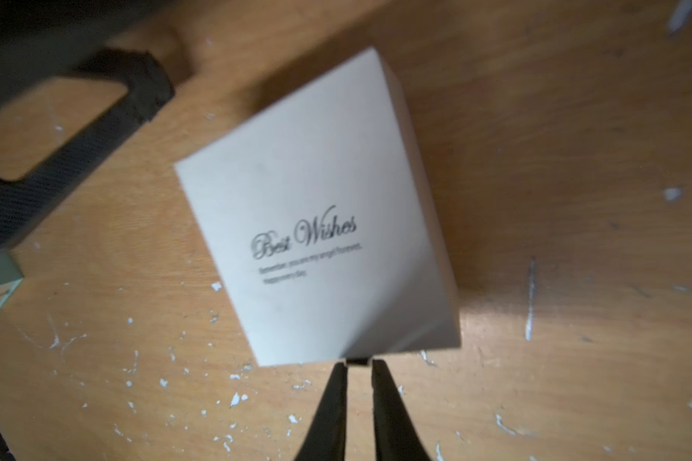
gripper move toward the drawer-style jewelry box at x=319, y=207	1.0 cm left / 5.9 cm up / 1.0 cm forward
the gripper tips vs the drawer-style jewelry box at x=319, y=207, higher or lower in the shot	lower
